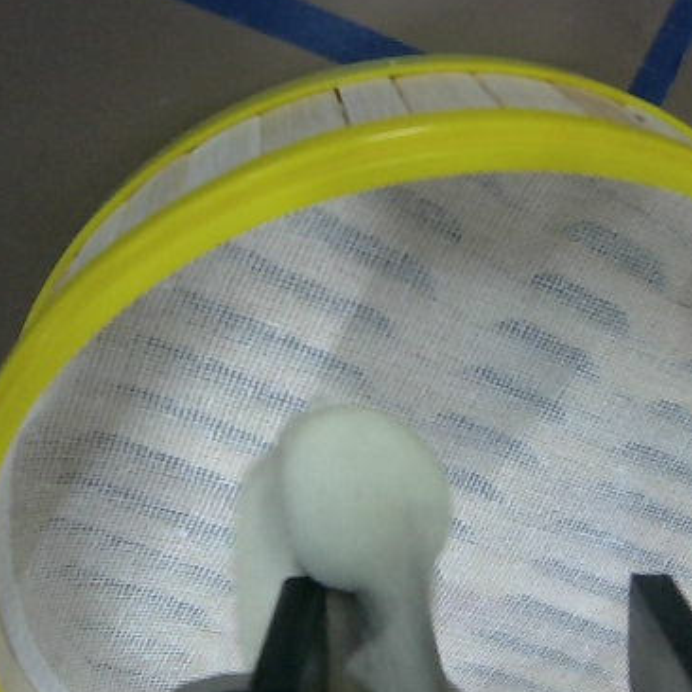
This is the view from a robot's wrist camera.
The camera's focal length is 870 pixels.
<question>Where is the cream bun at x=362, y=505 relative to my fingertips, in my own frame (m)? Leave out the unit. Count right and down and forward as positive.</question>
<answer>-0.020, -0.025, -0.007</answer>
